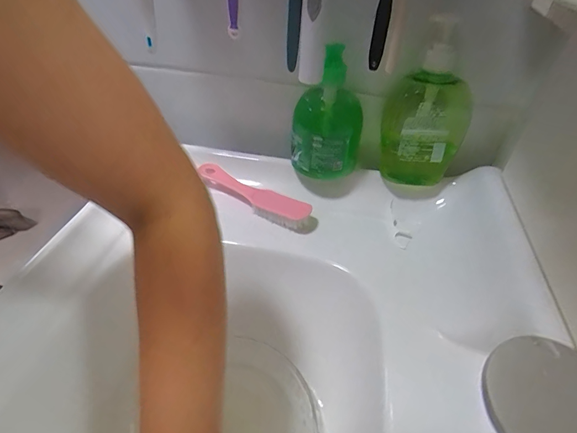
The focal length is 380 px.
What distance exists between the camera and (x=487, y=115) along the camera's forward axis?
1.512ft

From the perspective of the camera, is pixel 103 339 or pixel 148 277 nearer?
pixel 148 277

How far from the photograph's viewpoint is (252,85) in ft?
1.728

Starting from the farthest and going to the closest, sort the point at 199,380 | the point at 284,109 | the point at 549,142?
the point at 284,109
the point at 549,142
the point at 199,380

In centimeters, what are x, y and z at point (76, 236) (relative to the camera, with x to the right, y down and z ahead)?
(-22.6, 2.1, 40.3)

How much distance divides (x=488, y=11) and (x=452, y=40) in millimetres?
74

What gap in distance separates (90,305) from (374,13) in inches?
16.29

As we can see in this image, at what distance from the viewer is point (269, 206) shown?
46.0 cm

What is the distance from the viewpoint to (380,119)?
504mm

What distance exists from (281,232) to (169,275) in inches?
8.91

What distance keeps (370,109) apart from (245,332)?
32.5 cm

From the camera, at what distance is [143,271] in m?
0.263

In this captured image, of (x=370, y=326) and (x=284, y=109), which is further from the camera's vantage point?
(x=284, y=109)

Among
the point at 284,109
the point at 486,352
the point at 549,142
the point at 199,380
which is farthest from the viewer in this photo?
the point at 284,109

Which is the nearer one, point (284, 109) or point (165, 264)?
point (165, 264)

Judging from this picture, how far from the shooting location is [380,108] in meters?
0.490

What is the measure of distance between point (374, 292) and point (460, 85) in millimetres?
250

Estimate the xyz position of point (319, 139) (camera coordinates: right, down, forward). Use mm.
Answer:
(36, -90, 439)

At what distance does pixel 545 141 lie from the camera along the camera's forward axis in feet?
1.473

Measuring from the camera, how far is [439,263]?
1.346 feet

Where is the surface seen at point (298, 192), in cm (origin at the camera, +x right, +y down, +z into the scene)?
(1.3, -3.3, 51.2)

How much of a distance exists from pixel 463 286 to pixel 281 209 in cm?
21.3

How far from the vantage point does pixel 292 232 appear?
45.9 cm
